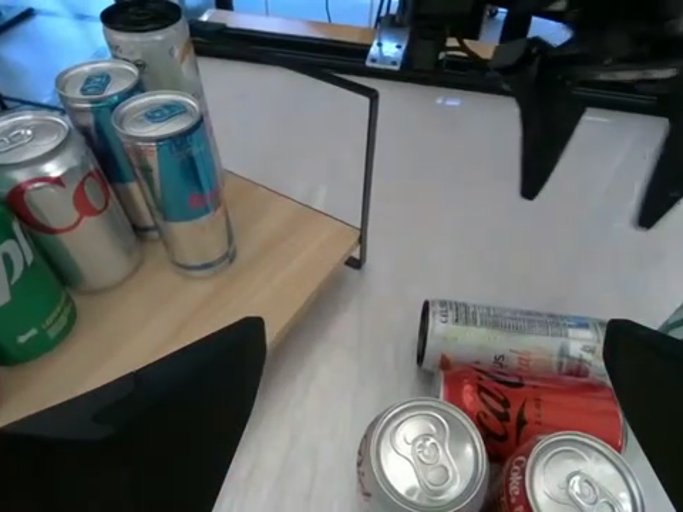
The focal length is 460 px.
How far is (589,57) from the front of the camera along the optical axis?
246mm

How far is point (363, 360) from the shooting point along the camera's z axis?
378mm

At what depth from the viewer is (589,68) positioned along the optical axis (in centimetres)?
25.0

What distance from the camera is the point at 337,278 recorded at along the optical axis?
0.436 meters

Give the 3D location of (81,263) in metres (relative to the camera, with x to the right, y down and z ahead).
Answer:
(-0.180, 0.006, 0.334)

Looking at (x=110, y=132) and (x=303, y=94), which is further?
(x=303, y=94)

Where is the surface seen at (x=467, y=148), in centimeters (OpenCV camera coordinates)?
(15.9, -13.5, 57.0)

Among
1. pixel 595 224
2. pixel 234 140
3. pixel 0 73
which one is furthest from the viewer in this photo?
pixel 0 73

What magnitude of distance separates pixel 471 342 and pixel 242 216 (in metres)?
0.227

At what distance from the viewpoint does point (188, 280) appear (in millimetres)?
373

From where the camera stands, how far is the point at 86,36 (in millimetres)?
2538

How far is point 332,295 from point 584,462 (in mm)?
257

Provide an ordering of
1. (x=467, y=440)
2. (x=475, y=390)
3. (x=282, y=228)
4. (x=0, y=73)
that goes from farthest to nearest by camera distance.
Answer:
(x=0, y=73) → (x=282, y=228) → (x=475, y=390) → (x=467, y=440)

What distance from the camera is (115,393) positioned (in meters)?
0.071

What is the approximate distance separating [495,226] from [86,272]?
0.376 meters

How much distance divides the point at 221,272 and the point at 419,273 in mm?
182

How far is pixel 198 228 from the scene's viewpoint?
335mm

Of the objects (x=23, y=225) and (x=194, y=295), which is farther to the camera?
(x=194, y=295)

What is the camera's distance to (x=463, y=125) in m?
0.603

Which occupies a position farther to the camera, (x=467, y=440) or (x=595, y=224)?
(x=595, y=224)

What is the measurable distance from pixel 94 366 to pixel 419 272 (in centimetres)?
27.6

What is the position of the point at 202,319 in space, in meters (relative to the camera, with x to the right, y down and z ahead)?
(-0.102, 0.047, 0.351)
